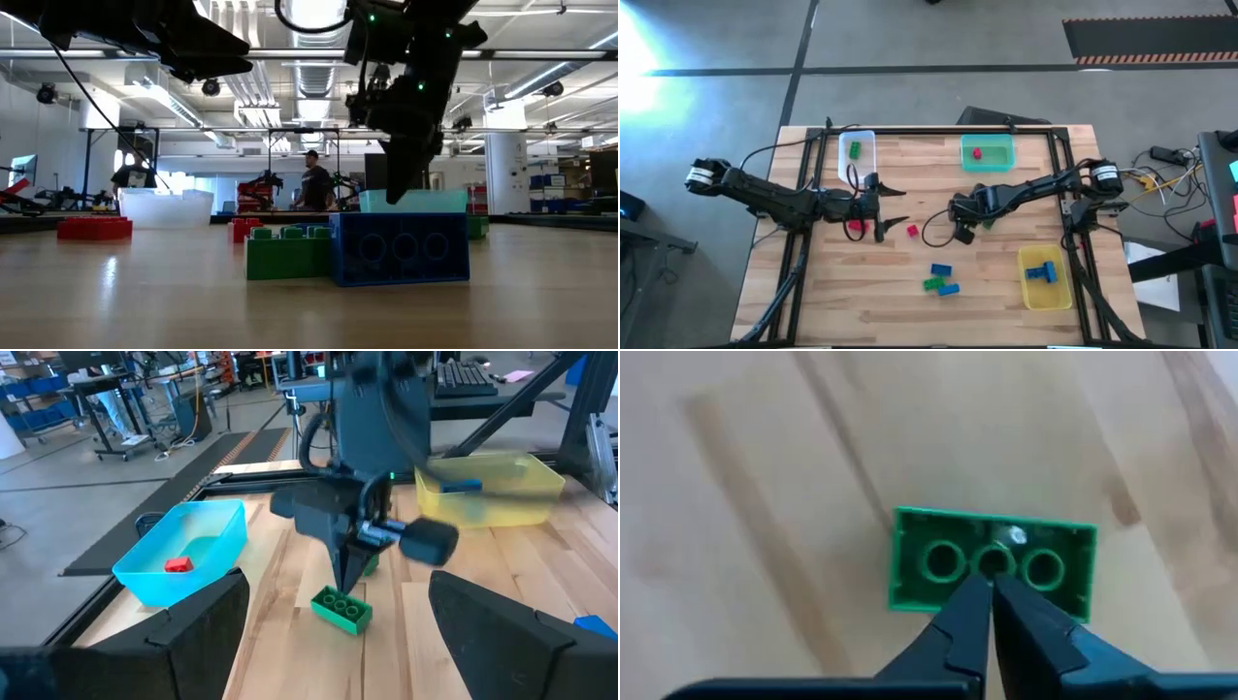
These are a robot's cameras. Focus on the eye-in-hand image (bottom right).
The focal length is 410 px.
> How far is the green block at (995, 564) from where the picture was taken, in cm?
12.3 cm.
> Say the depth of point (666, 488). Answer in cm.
14.4 cm.
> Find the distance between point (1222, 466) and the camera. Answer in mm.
147 mm.
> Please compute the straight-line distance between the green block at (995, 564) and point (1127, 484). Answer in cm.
6.5 cm.
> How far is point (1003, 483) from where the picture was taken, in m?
0.146 m.
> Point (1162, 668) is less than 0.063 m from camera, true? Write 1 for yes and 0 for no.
0
